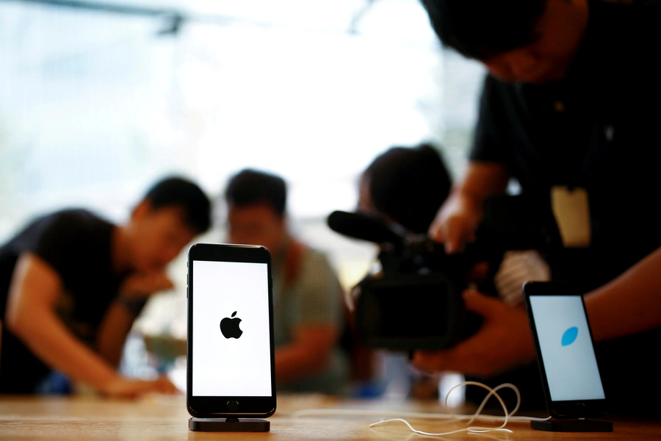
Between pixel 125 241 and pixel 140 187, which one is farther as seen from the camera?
pixel 140 187

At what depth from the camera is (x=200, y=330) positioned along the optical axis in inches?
21.9

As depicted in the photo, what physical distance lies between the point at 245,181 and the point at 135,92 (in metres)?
1.19

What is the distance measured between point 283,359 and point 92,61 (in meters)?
1.65

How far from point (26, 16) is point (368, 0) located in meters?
1.40

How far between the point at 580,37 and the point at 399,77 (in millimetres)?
1763

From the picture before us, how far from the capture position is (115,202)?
2604 millimetres

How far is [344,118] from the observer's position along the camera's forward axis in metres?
2.45

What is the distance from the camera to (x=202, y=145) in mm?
2555

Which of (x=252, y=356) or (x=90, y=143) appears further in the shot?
(x=90, y=143)

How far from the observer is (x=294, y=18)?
2.44 m

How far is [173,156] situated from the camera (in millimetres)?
2594

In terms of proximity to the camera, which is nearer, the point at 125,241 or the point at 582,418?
the point at 582,418

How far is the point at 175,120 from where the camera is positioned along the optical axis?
257cm

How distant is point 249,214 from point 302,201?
0.92m

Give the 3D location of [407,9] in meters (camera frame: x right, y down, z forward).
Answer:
(0.28, -0.77, 2.21)

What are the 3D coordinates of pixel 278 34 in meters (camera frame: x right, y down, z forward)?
(-0.21, -0.76, 2.49)

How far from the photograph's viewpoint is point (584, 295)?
0.70 metres

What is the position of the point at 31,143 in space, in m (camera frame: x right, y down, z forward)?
(-1.27, -0.32, 2.57)

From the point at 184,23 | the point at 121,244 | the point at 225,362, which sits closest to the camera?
the point at 225,362

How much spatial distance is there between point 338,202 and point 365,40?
662mm

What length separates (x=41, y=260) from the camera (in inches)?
56.7

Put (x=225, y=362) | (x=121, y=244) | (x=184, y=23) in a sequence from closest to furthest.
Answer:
(x=225, y=362)
(x=121, y=244)
(x=184, y=23)
